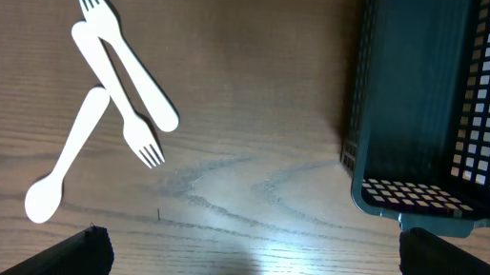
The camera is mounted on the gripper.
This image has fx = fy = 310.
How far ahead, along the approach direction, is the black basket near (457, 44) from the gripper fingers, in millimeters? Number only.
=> 240
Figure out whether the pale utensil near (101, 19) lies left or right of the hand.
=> left
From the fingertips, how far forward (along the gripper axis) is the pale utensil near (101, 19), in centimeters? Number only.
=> 25.1
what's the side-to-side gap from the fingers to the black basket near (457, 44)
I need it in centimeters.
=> right by 20.2
